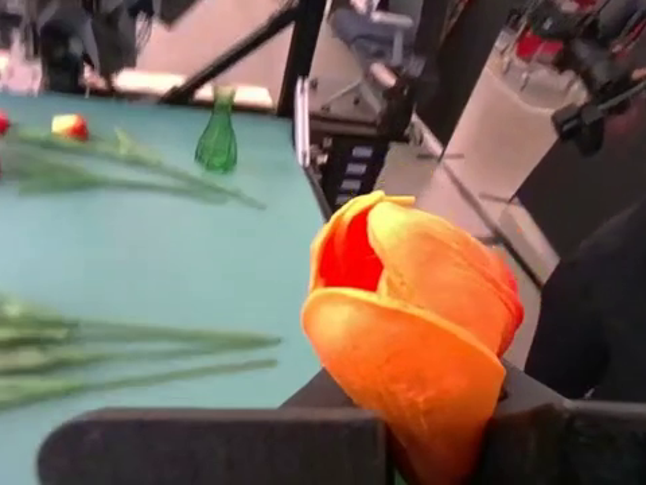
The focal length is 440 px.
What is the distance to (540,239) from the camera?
94.89 inches

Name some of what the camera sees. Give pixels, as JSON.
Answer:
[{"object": "bud", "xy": [434, 435]}]

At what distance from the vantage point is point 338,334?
0.065 m

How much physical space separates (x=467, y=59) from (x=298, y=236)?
7.802 feet

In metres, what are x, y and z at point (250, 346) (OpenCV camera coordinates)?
(-0.077, 0.114, 0.484)

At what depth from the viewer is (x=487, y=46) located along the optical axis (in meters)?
2.401

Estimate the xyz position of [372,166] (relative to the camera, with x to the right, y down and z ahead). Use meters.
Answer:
(0.109, -0.166, 0.950)

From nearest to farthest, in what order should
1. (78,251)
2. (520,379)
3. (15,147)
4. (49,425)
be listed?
(520,379), (49,425), (78,251), (15,147)

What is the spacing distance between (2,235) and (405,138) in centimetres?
72.0

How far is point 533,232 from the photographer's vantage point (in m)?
2.447

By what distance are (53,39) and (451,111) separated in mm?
2671

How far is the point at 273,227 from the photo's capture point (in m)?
0.642

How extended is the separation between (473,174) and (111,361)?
271.6 centimetres

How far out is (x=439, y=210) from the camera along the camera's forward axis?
94.23 inches

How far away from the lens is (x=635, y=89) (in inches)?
22.12

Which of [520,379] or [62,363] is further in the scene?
[62,363]

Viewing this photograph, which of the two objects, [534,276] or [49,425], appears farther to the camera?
[534,276]

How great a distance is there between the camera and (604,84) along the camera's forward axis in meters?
0.563
